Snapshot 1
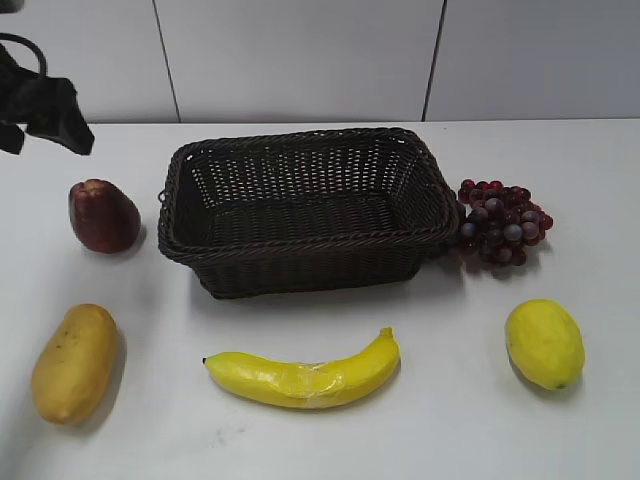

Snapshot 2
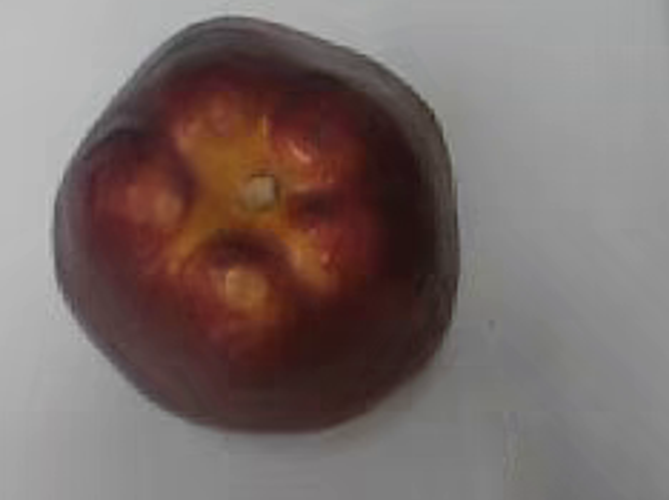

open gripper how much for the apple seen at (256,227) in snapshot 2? 6.4 centimetres
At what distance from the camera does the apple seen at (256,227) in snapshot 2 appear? 22.6 centimetres
